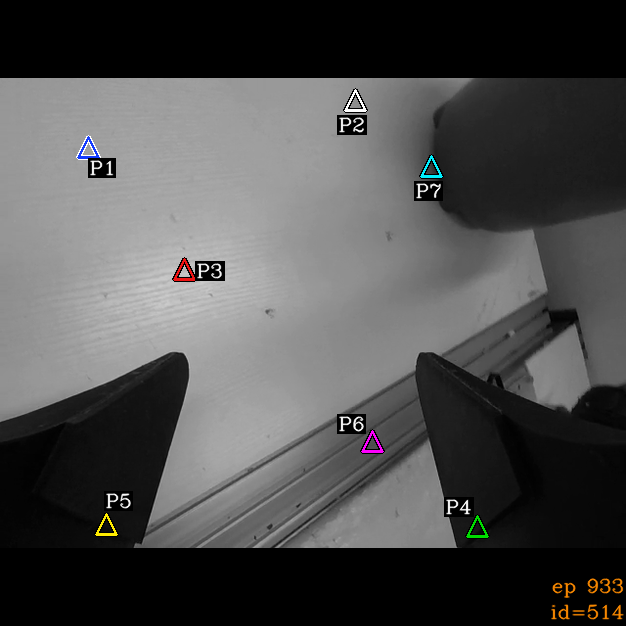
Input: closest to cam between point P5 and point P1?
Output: point P5
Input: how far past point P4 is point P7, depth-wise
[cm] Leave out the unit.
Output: 38.8
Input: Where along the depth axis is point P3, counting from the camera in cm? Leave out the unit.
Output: 28.8
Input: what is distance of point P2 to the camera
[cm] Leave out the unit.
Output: 41.5
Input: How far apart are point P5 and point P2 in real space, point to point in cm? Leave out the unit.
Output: 44.3
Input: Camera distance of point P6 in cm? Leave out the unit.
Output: 38.1
